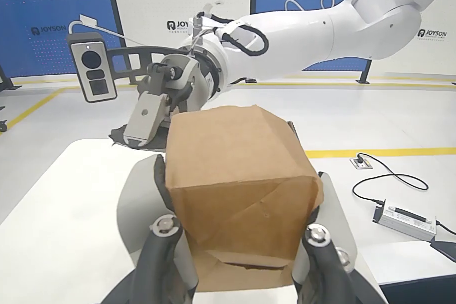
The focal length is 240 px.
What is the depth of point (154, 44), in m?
2.630
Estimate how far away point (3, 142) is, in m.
1.756
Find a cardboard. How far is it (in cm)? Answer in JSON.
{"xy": [245, 187], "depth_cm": 10.0}
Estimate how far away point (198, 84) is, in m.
0.251
